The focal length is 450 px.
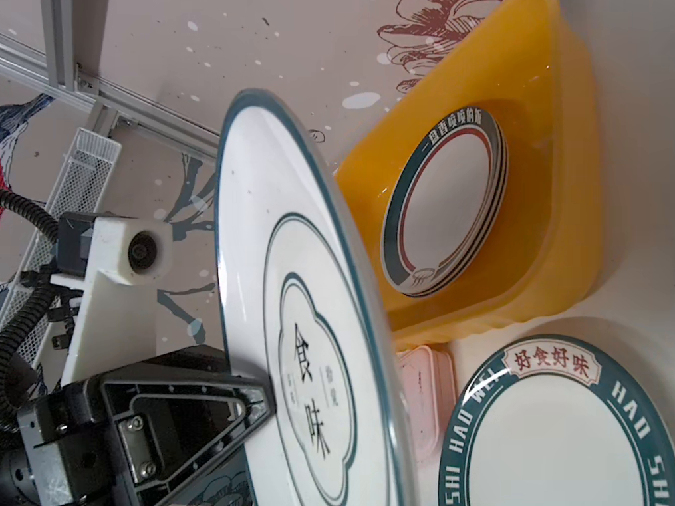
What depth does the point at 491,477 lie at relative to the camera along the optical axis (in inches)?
11.83

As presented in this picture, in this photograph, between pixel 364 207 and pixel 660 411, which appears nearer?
pixel 660 411

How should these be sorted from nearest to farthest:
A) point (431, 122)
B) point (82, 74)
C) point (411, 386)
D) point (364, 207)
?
point (411, 386)
point (431, 122)
point (364, 207)
point (82, 74)

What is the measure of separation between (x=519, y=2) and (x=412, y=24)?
219 mm

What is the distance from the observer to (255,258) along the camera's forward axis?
0.20 meters

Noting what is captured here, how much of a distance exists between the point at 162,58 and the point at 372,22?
328 mm

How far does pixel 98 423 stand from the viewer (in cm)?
22.5

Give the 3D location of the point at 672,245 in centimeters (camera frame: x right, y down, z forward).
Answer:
(20.0, -0.5, 23.7)

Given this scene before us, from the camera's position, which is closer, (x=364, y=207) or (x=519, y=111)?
(x=519, y=111)

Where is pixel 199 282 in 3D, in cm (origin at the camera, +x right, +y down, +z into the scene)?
(-22.5, 5.1, 81.5)

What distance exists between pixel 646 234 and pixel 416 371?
20.7cm

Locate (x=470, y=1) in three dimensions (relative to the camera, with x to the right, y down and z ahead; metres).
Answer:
(0.149, -0.256, 0.484)

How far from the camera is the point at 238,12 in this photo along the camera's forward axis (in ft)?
1.97

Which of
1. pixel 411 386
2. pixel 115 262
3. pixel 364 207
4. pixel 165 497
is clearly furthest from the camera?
pixel 364 207

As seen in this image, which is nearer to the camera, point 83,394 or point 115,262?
point 83,394

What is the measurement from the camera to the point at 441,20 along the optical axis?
1.698 ft

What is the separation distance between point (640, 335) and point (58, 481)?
305 mm

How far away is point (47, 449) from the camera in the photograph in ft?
0.71

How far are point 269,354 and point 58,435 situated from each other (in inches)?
4.02

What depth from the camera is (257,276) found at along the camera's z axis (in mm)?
199

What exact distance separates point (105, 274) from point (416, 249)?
0.27 m

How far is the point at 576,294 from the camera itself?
0.874 ft

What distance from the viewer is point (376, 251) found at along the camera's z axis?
1.819ft
